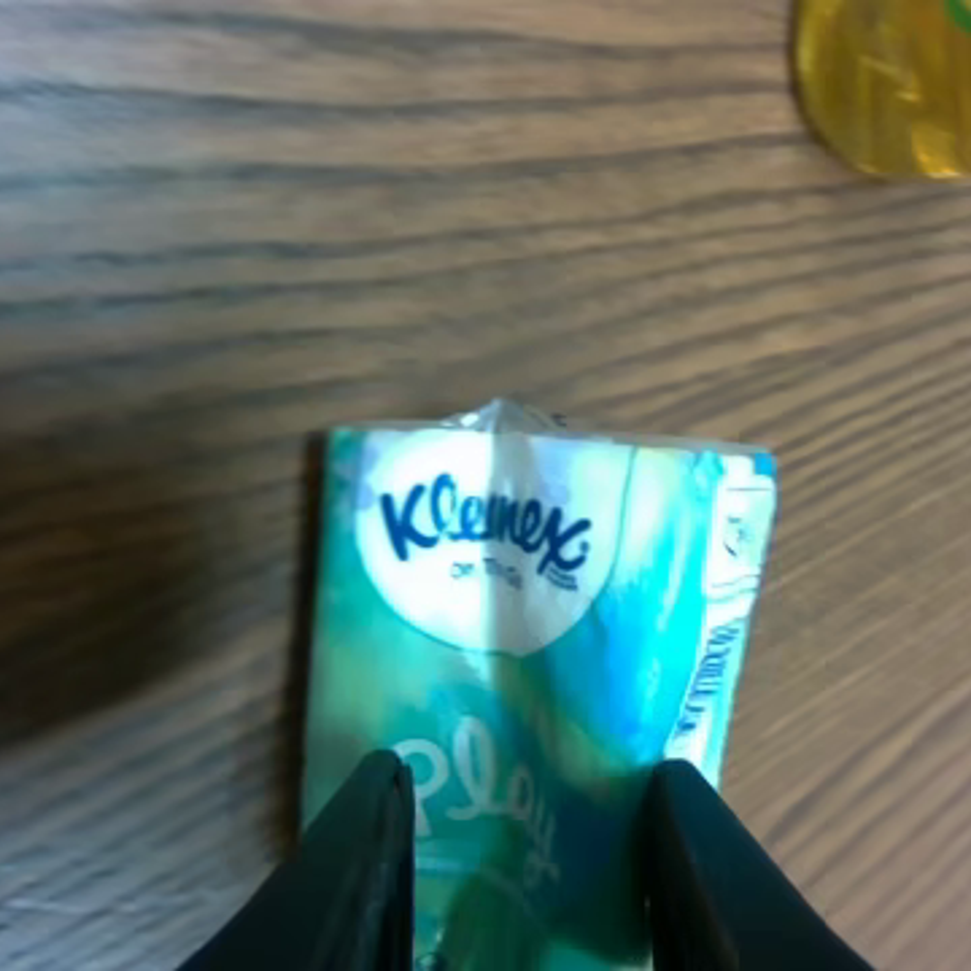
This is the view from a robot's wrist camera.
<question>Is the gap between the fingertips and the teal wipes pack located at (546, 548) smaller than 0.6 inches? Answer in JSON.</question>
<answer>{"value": false}</answer>
